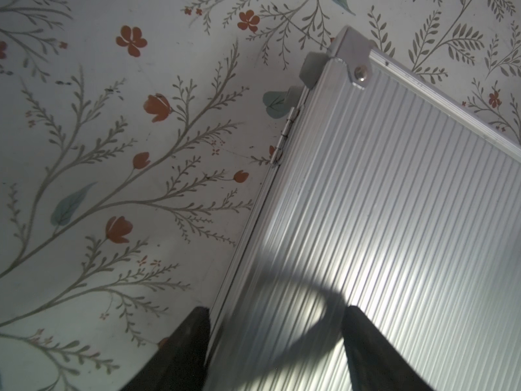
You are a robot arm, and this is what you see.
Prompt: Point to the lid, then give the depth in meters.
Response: (421,237), 0.100 m

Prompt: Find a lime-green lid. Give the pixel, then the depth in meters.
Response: I can't answer that: there isn't a lime-green lid in the photo.

